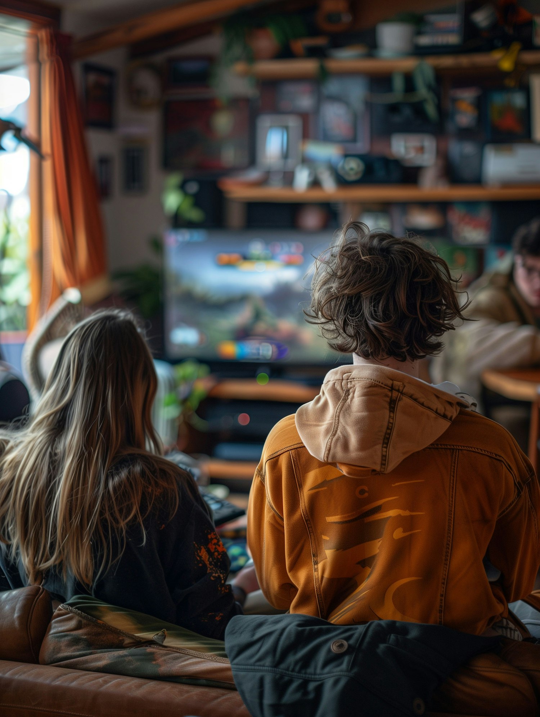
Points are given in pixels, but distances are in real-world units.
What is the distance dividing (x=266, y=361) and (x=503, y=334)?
1.37 metres

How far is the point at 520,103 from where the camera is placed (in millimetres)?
3686

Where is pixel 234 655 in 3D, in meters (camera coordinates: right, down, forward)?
(-0.05, 0.44, 1.01)

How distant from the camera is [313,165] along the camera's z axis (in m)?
3.88

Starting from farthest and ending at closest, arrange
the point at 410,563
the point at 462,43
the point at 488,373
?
1. the point at 462,43
2. the point at 488,373
3. the point at 410,563

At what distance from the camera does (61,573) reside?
1317 millimetres

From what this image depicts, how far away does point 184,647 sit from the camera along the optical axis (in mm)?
1158

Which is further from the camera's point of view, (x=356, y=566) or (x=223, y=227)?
(x=223, y=227)

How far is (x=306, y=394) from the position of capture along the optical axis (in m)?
3.63

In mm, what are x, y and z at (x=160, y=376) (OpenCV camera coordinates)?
(-537, 90, 3369)

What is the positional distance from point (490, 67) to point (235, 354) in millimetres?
2041

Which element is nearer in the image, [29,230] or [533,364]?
[533,364]

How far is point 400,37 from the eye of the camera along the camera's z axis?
3.59 meters

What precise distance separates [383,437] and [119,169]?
11.9 ft

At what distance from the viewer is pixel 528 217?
148 inches

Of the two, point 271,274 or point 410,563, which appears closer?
point 410,563

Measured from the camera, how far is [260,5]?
388 cm

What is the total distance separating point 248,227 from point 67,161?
106 cm

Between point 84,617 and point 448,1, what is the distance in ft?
12.1

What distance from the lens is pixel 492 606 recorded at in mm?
1089

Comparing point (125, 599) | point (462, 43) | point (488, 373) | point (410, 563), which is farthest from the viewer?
point (462, 43)

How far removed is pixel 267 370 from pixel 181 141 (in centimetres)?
148

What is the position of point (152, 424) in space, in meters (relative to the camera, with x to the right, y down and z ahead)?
(-0.25, 0.14, 1.46)
